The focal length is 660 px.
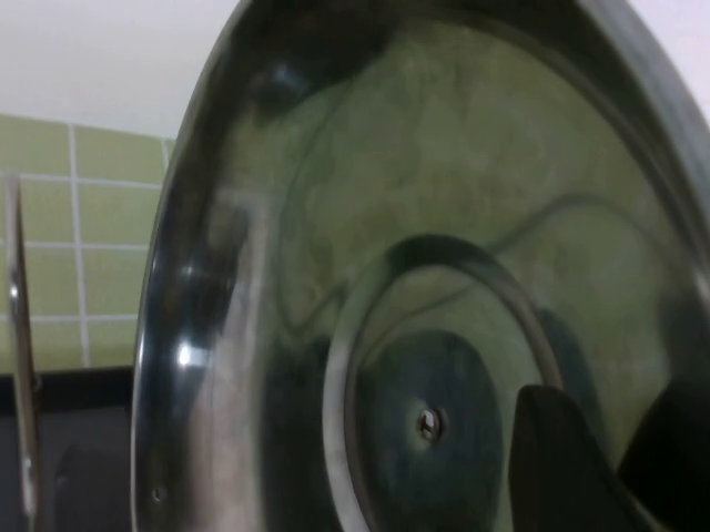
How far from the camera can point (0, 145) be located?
0.37m

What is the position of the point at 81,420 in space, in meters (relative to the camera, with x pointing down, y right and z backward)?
(0.069, -0.125, -0.305)

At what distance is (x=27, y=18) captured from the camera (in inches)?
12.27

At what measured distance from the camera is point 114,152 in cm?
39.7

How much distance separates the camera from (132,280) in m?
0.36

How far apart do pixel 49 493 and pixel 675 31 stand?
1.338ft

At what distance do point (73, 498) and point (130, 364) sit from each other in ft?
0.21

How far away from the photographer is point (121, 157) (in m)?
0.40

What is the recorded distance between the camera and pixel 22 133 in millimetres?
375

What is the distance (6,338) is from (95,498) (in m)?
0.09

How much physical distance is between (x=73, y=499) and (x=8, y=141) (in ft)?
0.66

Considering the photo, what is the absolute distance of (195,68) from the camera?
359 millimetres

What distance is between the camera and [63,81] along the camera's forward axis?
1.168 ft

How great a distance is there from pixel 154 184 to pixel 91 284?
80 mm

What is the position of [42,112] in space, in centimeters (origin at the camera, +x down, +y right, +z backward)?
(-8.8, -17.6, -37.7)

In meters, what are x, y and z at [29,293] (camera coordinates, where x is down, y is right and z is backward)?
(0.012, -0.160, -0.328)

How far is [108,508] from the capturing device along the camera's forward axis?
0.945ft
